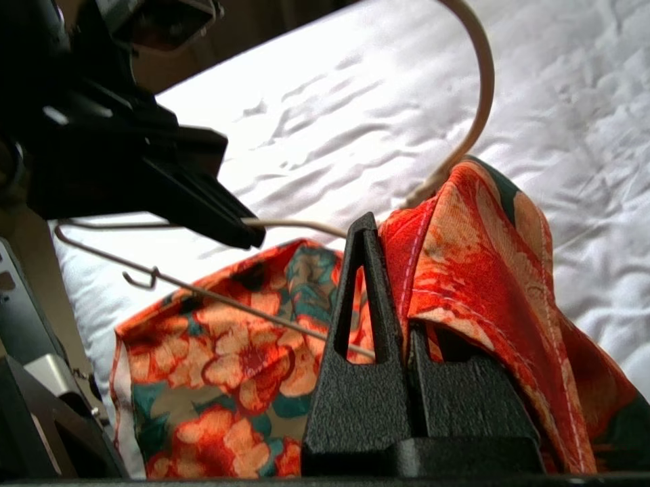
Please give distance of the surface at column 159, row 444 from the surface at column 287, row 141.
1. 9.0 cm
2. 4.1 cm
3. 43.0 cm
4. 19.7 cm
3
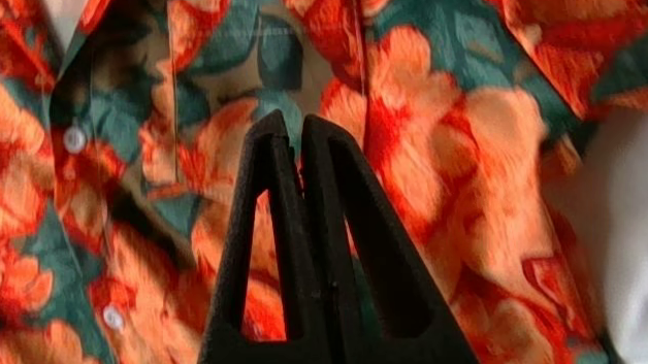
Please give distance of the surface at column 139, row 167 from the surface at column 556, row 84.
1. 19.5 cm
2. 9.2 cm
1
